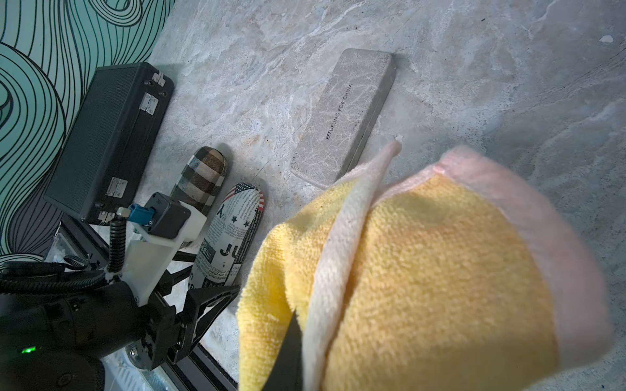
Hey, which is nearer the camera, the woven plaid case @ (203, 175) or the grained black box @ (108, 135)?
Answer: The woven plaid case.
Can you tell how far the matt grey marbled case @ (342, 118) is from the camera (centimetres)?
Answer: 25.5 cm.
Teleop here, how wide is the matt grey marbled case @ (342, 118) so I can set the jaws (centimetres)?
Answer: 7.4 cm.
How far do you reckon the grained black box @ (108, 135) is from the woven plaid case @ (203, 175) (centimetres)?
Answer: 24.9 cm.
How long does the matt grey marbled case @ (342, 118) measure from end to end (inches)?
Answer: 6.5 in.
